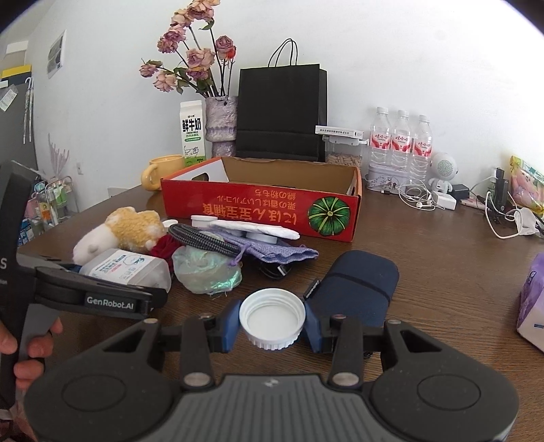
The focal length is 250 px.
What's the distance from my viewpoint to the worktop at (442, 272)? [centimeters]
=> 28.7 cm
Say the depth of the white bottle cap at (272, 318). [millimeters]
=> 120 mm
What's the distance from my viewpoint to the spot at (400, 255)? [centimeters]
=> 32.7 cm
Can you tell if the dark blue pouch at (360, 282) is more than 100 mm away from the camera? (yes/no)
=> Yes
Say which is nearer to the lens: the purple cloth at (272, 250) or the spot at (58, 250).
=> The purple cloth at (272, 250)
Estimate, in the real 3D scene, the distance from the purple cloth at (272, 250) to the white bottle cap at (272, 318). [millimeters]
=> 139 mm
